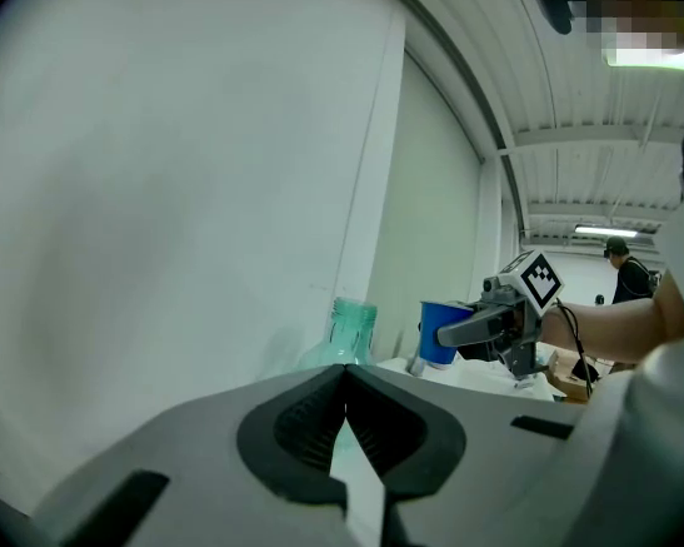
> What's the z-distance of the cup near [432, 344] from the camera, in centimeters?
21.4 centimeters
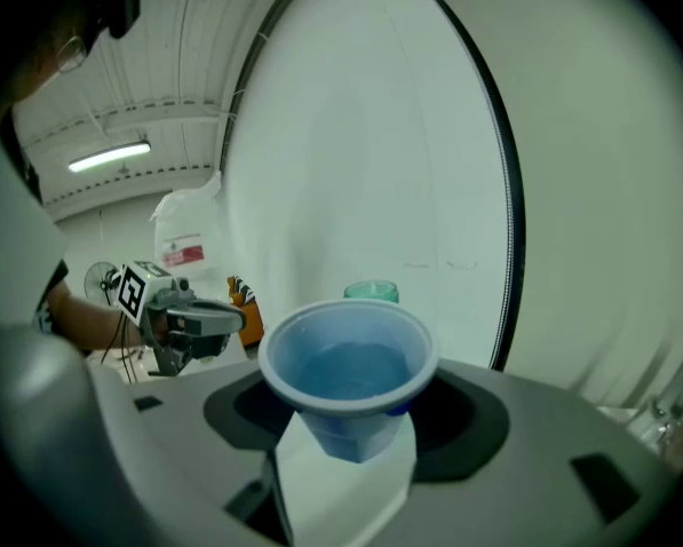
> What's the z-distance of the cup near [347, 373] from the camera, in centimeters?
11.5 centimeters
